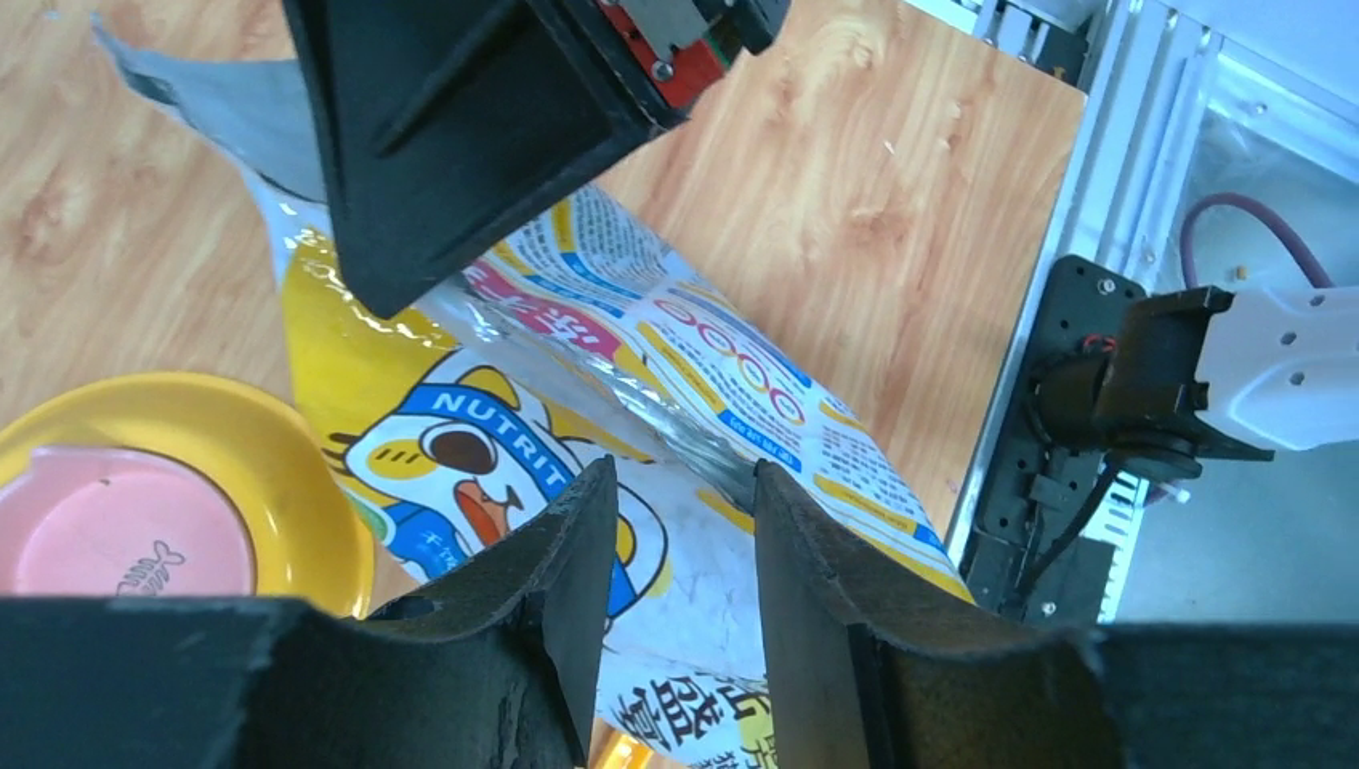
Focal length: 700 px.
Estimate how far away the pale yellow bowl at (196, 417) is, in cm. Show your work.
True size ≈ 17.9 cm
Edge pixels: (47, 402), (370, 539)
Apparent size = √((370 − 47)² + (539 − 402)²) = 351 px
Depth = focal length × true size ÷ apparent size = 700 × 17.9 ÷ 351 = 35.7 cm
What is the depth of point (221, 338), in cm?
38.3
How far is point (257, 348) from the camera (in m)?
0.39
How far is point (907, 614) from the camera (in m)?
0.07
